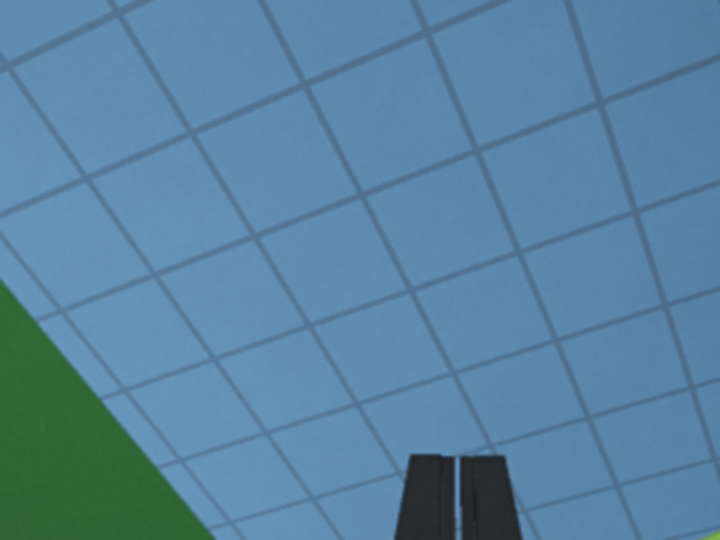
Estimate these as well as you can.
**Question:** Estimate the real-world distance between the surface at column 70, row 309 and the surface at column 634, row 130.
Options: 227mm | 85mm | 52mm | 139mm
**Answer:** 227mm

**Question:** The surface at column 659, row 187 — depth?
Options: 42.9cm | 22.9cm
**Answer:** 22.9cm

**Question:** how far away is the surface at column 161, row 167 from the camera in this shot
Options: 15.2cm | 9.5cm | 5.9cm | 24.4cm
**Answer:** 24.4cm

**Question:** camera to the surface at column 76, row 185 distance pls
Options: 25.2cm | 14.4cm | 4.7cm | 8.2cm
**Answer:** 25.2cm

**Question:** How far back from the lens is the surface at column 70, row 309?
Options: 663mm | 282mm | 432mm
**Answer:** 282mm

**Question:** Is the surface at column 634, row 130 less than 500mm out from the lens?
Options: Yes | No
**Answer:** Yes

